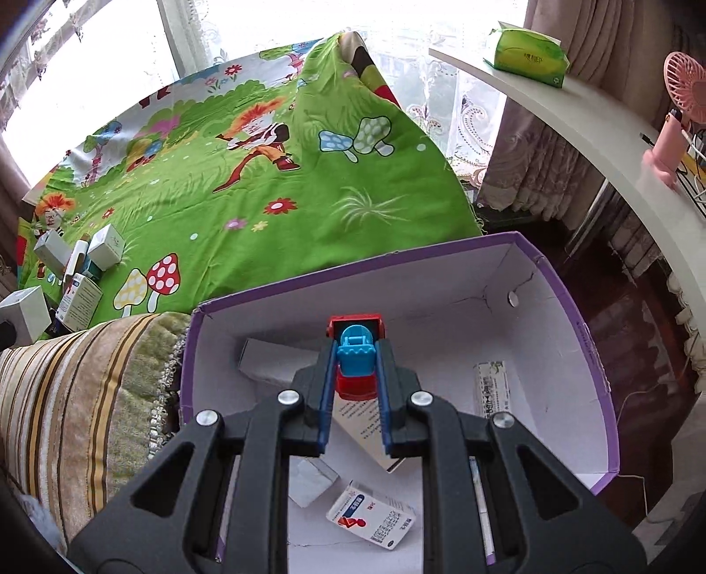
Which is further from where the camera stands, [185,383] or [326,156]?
[326,156]

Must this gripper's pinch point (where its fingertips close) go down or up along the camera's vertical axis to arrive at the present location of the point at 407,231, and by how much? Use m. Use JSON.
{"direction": "up", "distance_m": 0.075}

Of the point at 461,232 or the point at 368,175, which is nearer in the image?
the point at 461,232

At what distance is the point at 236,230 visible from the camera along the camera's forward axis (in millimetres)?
257

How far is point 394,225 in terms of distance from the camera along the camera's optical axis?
0.789 ft

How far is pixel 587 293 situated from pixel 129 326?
4.448ft

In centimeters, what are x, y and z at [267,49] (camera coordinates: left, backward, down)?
(22.0, -46.8, -55.1)

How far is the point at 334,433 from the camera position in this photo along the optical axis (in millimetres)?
234

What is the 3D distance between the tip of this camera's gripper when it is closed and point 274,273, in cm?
12.1

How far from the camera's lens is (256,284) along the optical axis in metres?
0.216

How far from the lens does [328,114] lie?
1.088 ft

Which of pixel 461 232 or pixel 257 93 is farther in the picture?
pixel 257 93

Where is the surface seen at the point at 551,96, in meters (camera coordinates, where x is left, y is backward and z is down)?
(-0.272, -0.244, -0.249)

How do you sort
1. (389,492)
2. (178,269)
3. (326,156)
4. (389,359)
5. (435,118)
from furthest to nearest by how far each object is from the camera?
(435,118) → (326,156) → (178,269) → (389,492) → (389,359)

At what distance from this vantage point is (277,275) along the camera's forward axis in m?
0.220

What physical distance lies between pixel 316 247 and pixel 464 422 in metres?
0.193

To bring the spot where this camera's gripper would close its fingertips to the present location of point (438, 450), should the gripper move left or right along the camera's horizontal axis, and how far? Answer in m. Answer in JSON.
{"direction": "right", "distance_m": 0.019}

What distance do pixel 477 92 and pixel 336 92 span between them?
611mm

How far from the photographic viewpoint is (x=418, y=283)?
248mm

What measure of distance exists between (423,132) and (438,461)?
0.956 feet

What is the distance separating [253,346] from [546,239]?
1154 mm

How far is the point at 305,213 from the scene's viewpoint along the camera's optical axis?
262 mm

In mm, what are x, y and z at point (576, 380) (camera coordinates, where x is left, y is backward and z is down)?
(-187, -162, 90)

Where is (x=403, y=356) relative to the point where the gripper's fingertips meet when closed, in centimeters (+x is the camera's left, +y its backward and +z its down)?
(-4.8, -14.4, 4.9)

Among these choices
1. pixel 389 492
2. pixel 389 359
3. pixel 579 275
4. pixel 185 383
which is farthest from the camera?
pixel 579 275

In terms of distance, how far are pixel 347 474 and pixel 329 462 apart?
2.2cm

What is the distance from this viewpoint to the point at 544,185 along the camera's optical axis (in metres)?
0.792
